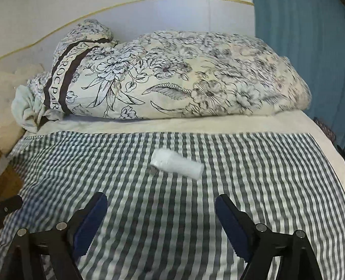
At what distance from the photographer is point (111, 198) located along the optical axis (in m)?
0.252

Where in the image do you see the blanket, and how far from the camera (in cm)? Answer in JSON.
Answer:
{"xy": [162, 235], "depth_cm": 19.9}

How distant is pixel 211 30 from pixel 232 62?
63.1cm

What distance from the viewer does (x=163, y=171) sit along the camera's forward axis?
0.300m

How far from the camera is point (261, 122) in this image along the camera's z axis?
0.422m

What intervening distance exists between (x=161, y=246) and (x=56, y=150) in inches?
15.94

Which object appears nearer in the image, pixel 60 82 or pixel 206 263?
pixel 206 263

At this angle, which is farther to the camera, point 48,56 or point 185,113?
point 48,56

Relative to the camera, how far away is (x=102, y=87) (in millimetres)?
407

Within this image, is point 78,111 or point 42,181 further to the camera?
point 78,111

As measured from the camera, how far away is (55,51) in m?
0.577

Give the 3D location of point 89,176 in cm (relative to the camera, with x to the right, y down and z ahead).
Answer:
(-17.9, 7.7, 29.7)

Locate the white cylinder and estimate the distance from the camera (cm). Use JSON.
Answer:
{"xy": [177, 166], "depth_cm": 27.4}

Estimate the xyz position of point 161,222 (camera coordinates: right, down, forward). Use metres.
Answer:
(-0.015, 0.127, 0.215)

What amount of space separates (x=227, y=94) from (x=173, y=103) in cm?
15.9

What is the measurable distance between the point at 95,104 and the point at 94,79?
7.9 cm

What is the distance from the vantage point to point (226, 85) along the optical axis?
1.384ft

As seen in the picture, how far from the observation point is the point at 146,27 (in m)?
0.903

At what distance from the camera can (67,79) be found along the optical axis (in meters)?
0.406
